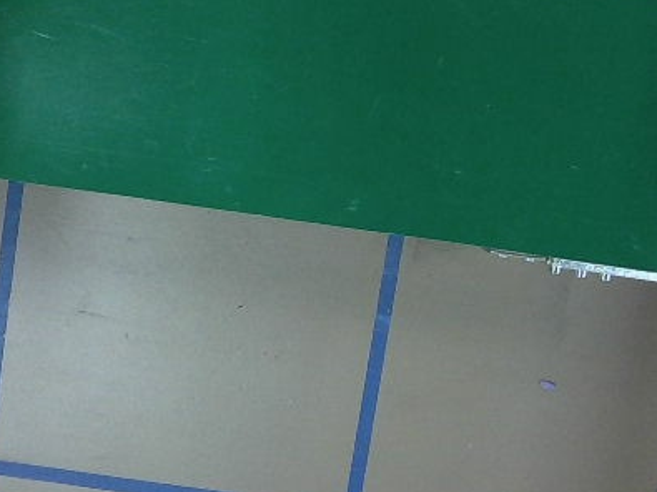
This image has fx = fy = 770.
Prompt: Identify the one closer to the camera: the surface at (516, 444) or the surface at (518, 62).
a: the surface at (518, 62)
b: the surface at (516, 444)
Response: a

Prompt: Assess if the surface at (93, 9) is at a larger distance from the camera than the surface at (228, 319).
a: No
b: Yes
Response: a

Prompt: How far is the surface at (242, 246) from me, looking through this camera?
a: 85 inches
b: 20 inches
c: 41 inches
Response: b

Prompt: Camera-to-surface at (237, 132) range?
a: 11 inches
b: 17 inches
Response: b

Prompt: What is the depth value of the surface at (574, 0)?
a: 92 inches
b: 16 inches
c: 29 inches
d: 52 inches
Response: b

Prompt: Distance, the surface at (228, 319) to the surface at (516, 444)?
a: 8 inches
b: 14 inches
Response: a

